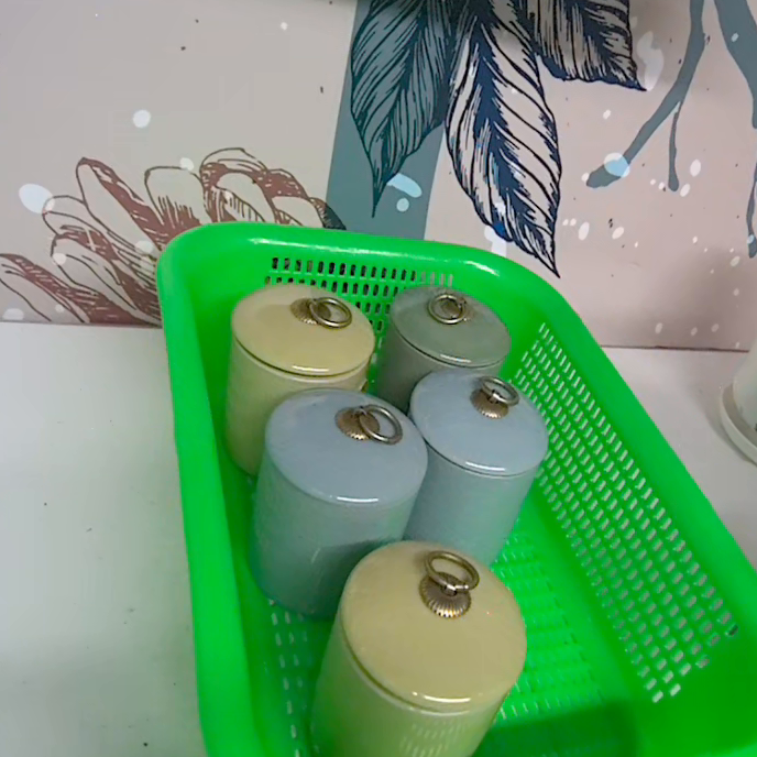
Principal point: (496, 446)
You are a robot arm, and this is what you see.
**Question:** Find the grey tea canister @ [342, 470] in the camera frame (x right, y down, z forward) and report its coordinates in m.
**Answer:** (-0.067, 0.013, 0.345)

